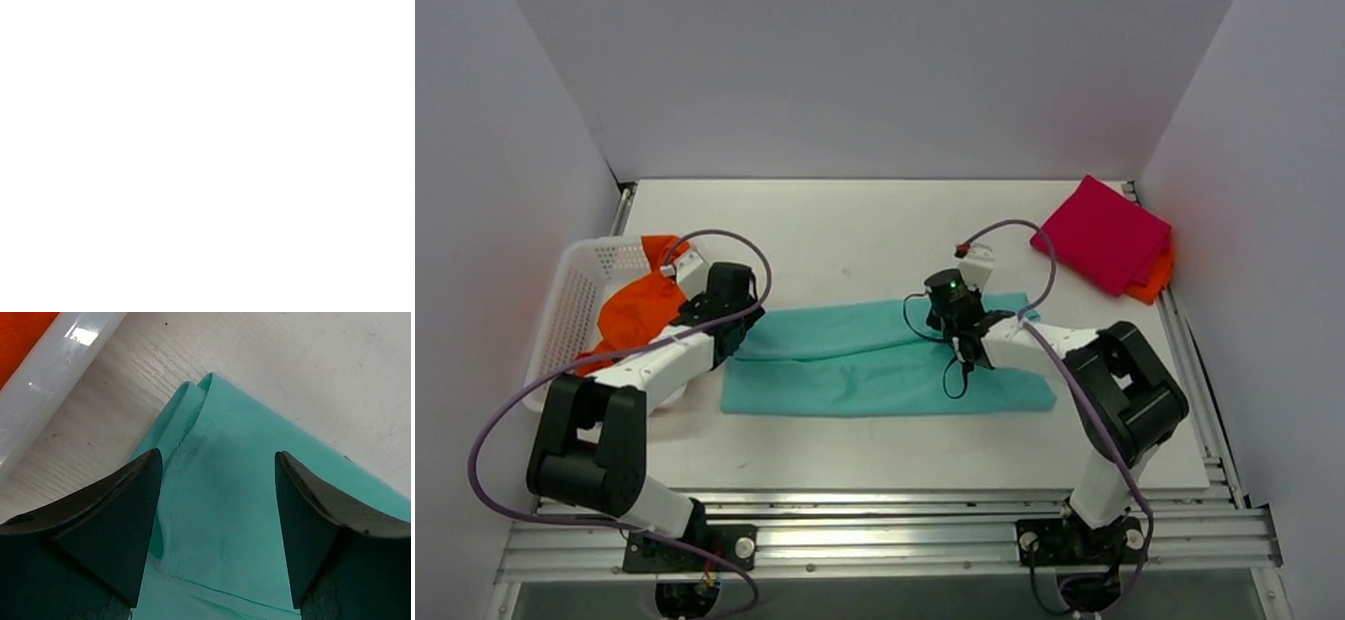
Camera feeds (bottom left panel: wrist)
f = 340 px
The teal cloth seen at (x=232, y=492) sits 70 millimeters from the gripper's fingertips.
